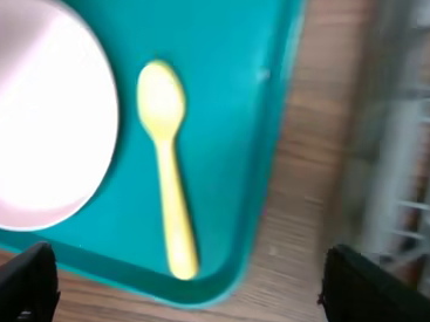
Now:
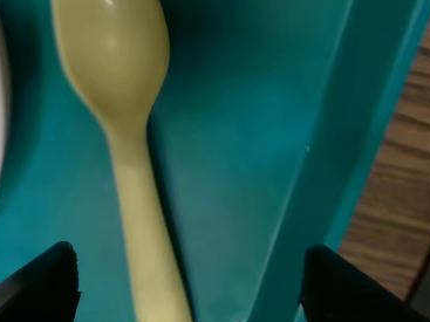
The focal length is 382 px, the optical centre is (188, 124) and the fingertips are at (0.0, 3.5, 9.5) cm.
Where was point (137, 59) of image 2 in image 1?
[170, 110]
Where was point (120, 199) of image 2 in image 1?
[160, 174]
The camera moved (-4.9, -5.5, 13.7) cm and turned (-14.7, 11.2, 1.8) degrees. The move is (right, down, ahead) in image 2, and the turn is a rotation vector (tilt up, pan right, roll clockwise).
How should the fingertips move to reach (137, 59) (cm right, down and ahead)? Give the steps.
Match in image 1: (170, 110)
Lens distortion: small
Corrected for the turn = (170, 110) rotated by (14.7, -11.2, -1.8) degrees = (88, 8)
Parallax in y = 8 - 59 = -51 px
Pixels from centre = 8 - 124 = -116 px
Depth = (focal length * move down - pixels from centre * move ahead) / parallax = (382 * (-5.5) - (-116) * 13.7) / (-51) = (-2101 - (-1589.2)) / (-51) = -511.8 / (-51) = 10.0 cm
Right of the camera = (x - centre x) * depth / focal length = (137 - 188) * 10.0 / 382 = -1.3 cm
Down from the camera = (y - centre y) * depth / focal length = (59 - 124) * 10.0 / 382 = -1.7 cm
Offset = (right, down, depth) - fingertips = (-1.3, -1.7, 10.0) - (0.0, 3.5, 9.5) = (-1.3, -5.2, 0.5) cm
If I closed now, would that point be between the fingertips? no
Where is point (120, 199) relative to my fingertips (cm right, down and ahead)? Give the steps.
Match in image 1: (160, 174)
Lens distortion: small
Corrected for the turn = (160, 174) rotated by (14.7, -11.2, -1.8) degrees = (83, 77)
Parallax in y = 77 - 199 = -122 px
Pixels from centre = 77 - 124 = -47 px
Depth = (focal length * move down - pixels from centre * move ahead) / parallax = (382 * (-5.5) - (-47) * 13.7) / (-122) = (-2101 - (-643.9)) / (-122) = -1457.1 / (-122) = 11.9 cm
Right of the camera = (x - centre x) * depth / focal length = (120 - 188) * 11.9 / 382 = -2.1 cm
Down from the camera = (y - centre y) * depth / focal length = (199 - 124) * 11.9 / 382 = 2.3 cm
Offset = (right, down, depth) - fingertips = (-2.1, 2.3, 11.9) - (0.0, 3.5, 9.5) = (-2.1, -1.2, 2.4) cm
If I closed now, would that point be between the fingertips? no
